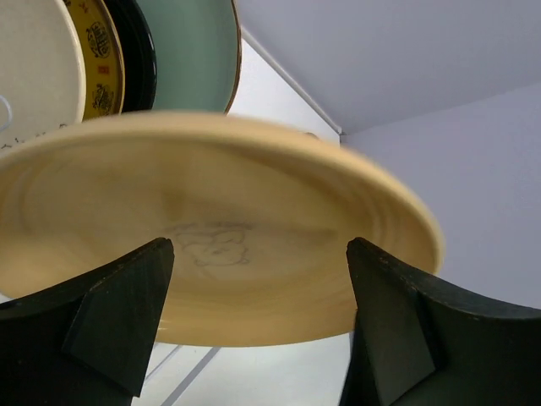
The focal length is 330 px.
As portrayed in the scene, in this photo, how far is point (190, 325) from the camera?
20.5 centimetres

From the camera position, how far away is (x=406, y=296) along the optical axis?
0.088m

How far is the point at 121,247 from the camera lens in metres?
0.171

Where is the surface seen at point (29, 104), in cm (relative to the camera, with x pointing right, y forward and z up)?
(-15.8, 21.2, 6.7)

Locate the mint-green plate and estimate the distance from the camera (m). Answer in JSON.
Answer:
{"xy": [193, 50], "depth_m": 0.248}

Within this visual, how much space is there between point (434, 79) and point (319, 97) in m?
0.273

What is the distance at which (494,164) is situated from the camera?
77.6cm

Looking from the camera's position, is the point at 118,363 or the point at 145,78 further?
the point at 145,78

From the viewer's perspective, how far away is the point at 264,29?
0.640 meters

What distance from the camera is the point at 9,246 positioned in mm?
139

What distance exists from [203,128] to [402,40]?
71.4 centimetres

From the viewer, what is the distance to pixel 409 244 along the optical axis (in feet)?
0.460

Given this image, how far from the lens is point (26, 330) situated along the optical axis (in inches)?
2.45

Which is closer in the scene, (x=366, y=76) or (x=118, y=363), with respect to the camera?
(x=118, y=363)

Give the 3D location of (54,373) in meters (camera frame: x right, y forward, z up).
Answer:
(-0.047, 0.070, -0.036)

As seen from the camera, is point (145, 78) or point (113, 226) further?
point (145, 78)

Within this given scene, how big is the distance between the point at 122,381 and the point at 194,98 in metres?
0.215

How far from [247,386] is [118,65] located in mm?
443
